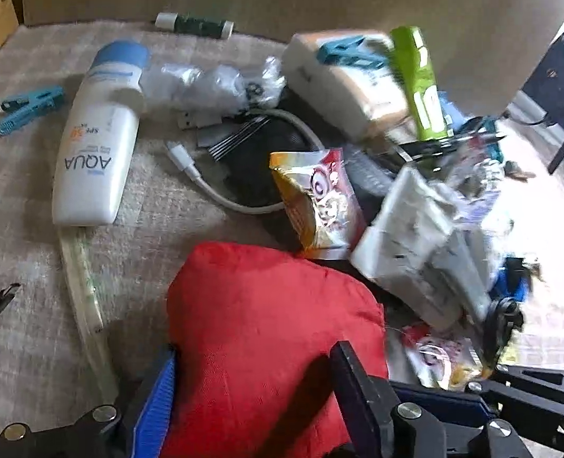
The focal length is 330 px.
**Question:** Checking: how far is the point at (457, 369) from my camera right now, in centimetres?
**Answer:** 17 cm

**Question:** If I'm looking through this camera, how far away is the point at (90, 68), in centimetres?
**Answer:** 16 cm

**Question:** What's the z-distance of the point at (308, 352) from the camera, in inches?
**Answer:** 4 in

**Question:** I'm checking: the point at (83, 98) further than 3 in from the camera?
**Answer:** yes

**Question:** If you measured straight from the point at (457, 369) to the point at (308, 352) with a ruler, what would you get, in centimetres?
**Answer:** 13 cm

